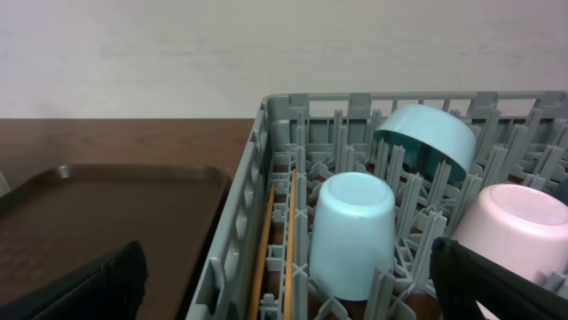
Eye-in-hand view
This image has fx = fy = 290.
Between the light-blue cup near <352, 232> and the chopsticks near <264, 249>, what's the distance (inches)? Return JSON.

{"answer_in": 4.5}

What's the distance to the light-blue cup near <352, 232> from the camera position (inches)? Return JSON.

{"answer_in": 8.1}

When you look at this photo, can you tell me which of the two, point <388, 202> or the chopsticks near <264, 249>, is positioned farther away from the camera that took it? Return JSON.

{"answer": "chopsticks near <264, 249>"}

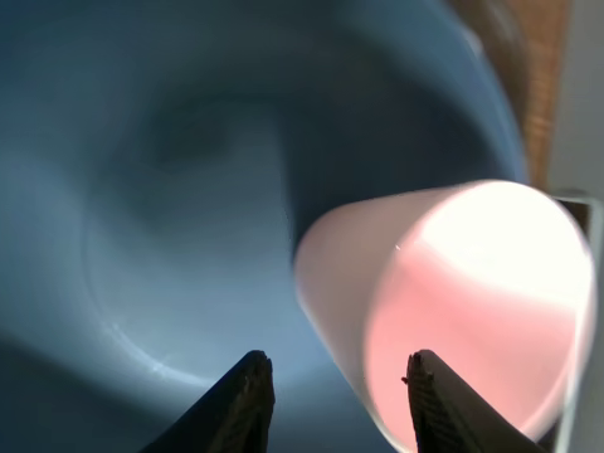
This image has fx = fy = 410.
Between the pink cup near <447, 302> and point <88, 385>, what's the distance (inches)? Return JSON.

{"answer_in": 5.1}

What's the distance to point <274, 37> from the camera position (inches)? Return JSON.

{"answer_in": 6.0}

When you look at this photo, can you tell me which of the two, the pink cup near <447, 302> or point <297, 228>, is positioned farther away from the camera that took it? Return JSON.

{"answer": "point <297, 228>"}

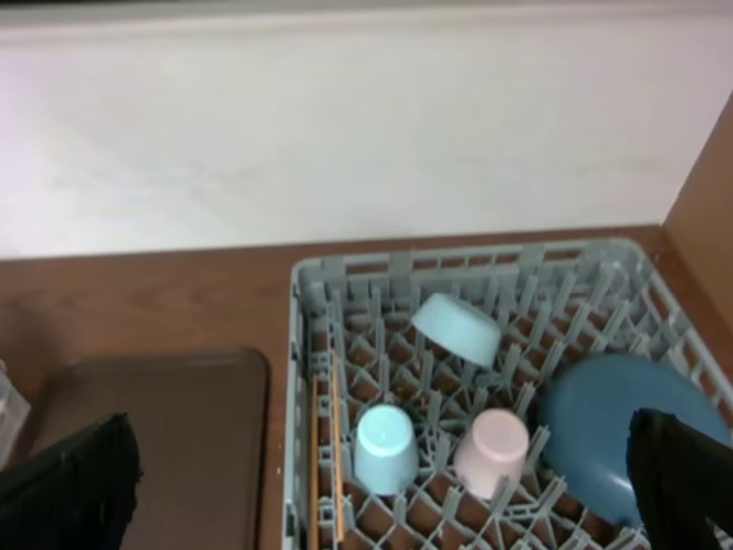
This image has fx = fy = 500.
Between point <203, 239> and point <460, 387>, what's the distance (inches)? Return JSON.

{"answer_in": 19.1}

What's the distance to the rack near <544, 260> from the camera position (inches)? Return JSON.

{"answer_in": 28.0}

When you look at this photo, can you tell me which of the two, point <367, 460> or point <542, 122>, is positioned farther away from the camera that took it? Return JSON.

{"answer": "point <542, 122>"}

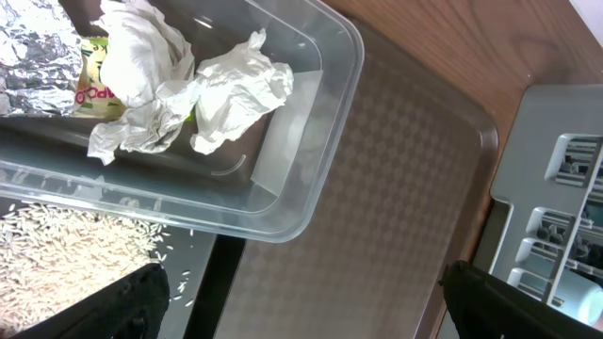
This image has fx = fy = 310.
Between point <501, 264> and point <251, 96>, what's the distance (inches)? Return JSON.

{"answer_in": 15.1}

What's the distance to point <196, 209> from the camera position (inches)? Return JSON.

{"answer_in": 6.3}

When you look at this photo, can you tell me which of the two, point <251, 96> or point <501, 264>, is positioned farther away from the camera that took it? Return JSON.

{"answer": "point <501, 264>"}

